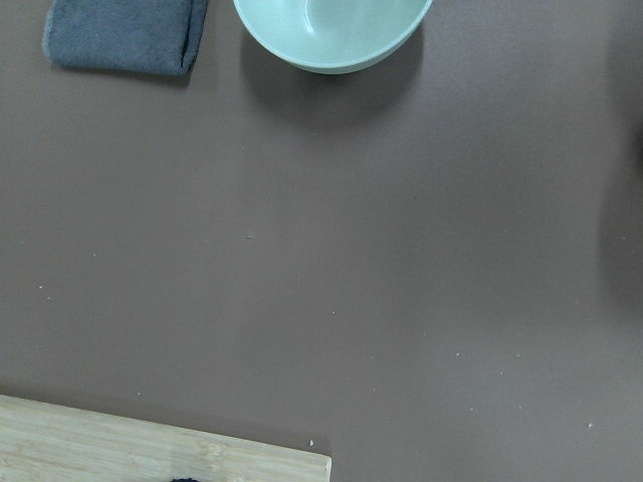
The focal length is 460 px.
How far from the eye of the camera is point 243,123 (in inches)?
13.94

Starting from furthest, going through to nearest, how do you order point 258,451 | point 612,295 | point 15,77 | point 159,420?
1. point 15,77
2. point 159,420
3. point 258,451
4. point 612,295

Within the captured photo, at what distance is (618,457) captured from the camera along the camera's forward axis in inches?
12.17

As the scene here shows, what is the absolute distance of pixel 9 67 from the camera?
1.272ft

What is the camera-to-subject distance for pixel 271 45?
297 mm

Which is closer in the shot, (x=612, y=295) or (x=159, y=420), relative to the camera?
(x=612, y=295)

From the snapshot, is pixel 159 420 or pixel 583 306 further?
pixel 159 420

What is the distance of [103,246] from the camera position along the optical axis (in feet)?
1.22

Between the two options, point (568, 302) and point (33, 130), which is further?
point (33, 130)

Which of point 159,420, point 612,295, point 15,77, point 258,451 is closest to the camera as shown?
point 612,295

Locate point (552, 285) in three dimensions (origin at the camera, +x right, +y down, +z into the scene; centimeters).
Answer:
(15.7, 3.2, 31.8)

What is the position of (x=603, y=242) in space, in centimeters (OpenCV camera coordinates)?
(18.9, 0.2, 31.3)

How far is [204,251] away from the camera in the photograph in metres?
0.36

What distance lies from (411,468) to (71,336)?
0.926 ft

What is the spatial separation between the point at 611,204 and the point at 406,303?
153mm

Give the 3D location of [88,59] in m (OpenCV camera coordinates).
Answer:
(-0.183, -0.141, 0.363)

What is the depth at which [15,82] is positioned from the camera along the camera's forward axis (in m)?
0.39

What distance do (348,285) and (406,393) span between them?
0.285 feet

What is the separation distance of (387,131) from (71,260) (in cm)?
27.0

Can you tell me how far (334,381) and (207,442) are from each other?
0.335 feet

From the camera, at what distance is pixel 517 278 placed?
1.054 feet

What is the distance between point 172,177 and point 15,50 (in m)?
0.18

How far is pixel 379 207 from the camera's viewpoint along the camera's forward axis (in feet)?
1.11
